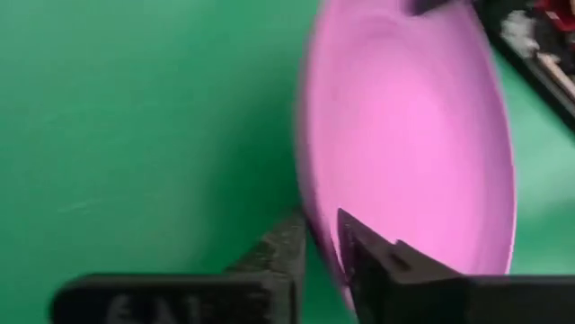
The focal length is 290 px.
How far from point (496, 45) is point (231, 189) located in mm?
436

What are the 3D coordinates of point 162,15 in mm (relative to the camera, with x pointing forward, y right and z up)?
(183, -80, 94)

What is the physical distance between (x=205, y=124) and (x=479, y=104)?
192 millimetres

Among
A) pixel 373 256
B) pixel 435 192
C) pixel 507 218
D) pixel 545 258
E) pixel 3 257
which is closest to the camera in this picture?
pixel 373 256

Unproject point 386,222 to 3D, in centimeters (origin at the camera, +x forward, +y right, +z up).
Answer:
(14.5, 4.9, -3.0)

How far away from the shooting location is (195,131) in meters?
0.162

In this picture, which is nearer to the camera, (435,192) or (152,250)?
(152,250)

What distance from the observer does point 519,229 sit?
10.74 inches

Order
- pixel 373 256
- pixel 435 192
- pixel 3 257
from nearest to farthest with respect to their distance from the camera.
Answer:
1. pixel 373 256
2. pixel 3 257
3. pixel 435 192

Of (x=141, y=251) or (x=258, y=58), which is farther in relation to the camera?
(x=258, y=58)

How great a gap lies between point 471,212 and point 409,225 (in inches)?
2.48

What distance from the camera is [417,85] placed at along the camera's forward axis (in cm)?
18.3

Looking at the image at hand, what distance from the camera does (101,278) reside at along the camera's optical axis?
0.036m

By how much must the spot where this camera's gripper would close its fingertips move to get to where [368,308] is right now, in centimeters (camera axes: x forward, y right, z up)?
(-3.7, 1.0, -1.8)

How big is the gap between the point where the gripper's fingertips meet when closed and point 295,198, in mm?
65

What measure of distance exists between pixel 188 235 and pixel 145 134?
0.056 meters

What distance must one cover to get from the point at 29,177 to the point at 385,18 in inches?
7.55

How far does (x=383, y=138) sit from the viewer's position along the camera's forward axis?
159 millimetres

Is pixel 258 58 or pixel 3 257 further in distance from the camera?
pixel 258 58

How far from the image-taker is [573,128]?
0.437 m

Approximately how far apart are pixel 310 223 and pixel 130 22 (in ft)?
0.533

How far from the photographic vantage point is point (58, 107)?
0.135 m

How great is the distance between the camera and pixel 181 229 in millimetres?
138

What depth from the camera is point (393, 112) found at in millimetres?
168

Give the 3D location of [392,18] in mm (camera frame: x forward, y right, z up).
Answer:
(168, 61, 84)

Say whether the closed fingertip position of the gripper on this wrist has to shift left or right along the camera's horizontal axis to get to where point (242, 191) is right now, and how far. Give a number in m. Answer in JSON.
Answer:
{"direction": "left", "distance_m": 0.036}

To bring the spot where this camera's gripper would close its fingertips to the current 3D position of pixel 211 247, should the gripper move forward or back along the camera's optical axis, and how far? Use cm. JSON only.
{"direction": "forward", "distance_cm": 3.2}
